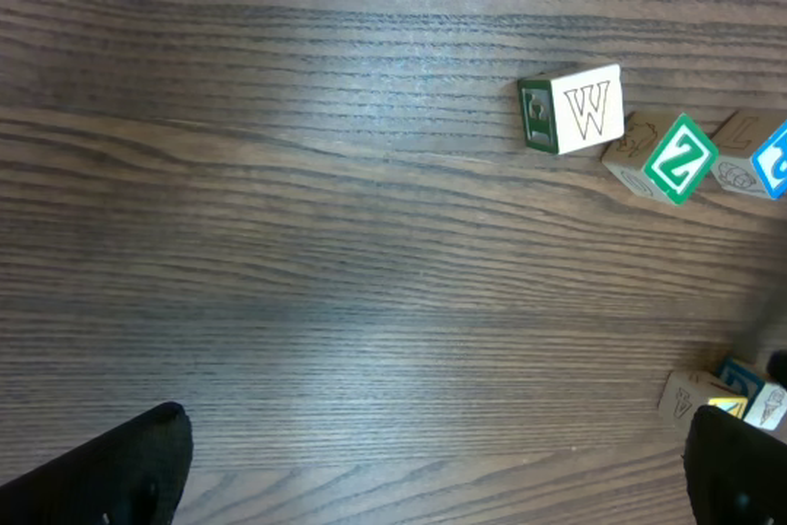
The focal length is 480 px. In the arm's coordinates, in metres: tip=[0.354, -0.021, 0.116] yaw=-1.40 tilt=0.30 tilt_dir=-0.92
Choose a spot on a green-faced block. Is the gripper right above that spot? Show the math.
Green-faced block: at (660, 158)
Going straight down, the gripper lands at: (354, 254)
Gap right in the image ≈ 0.129 m
Gap up in the image ≈ 0.043 m
Image right, in the arm's axes = (cos(yaw), sin(yaw)) = (cos(-1.40), sin(-1.40)) = (0.170, -0.985)
Image up, in the arm's axes = (-sin(yaw), cos(yaw)) = (0.985, 0.170)
Move = gap right · image right + gap up · image up = 0.129 · (0.170, -0.985) + 0.043 · (0.985, 0.170) = (0.064, -0.120) m
Target = tip + move = (0.354, -0.021) + (0.064, -0.120) = (0.418, -0.141) m
Distance to move = √(0.064² + (-0.120)²) = 0.136 m
Lined up (within 0.02 m)? 0.136 ≥ 0.02, so no
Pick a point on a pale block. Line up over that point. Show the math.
Pale block: at (570, 99)
Going straight down, the gripper lands at: (354, 254)
Gap right in the image ≈ 0.082 m
Gap up in the image ≈ 0.066 m
Image right, in the arm's axes = (cos(yaw), sin(yaw)) = (cos(-1.40), sin(-1.40)) = (0.170, -0.985)
Image up, in the arm's axes = (-sin(yaw), cos(yaw)) = (0.985, 0.170)
Move = gap right · image right + gap up · image up = 0.082 · (0.170, -0.985) + 0.066 · (0.985, 0.170) = (0.079, -0.070) m
Target = tip + move = (0.354, -0.021) + (0.079, -0.070) = (0.433, -0.091) m
Distance to move = √(0.079² + (-0.070)²) = 0.106 m
Lined up to begin with (within 0.02 m)? 0.106 ≥ 0.02, so no
